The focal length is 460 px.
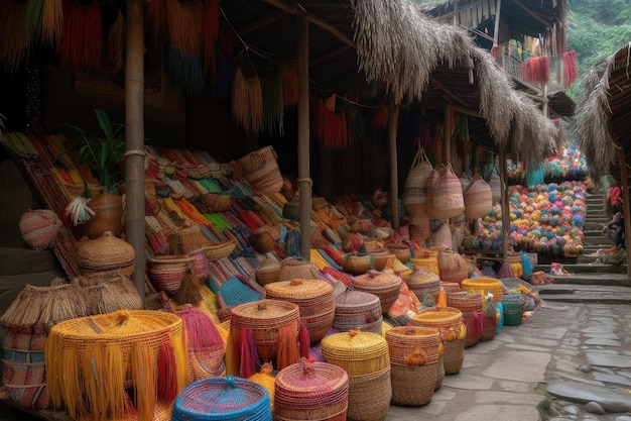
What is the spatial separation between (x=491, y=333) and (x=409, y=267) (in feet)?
4.21

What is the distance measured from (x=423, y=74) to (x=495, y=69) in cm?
223

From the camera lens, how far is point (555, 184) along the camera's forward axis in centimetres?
1531

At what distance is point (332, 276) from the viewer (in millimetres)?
4340

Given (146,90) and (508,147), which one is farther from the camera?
(508,147)

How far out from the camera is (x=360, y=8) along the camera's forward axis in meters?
3.85

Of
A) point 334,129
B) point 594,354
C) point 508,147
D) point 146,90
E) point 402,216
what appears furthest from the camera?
point 508,147

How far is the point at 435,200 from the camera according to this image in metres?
6.34

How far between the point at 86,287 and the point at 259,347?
0.98 meters

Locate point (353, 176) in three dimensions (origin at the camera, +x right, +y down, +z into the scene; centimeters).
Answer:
(66, -60, 813)

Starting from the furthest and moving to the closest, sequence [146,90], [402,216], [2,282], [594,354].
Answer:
[402,216] > [146,90] > [594,354] > [2,282]

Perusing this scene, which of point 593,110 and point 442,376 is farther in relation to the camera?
point 593,110

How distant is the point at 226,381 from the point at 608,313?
20.5 ft

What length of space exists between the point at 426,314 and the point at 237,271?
1571 mm

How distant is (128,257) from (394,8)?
314 cm

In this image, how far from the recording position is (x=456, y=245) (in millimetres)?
8148

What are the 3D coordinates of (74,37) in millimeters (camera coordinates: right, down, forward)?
(-1765, -1260, 3396)

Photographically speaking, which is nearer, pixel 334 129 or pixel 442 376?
pixel 442 376

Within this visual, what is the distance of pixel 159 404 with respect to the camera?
2.07 metres

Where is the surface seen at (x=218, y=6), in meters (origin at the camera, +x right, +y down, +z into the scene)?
(-0.85, -1.78, 4.07)

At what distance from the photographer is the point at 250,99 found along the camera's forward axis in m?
4.77

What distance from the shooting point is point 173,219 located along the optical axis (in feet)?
13.6

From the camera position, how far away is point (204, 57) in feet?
14.8
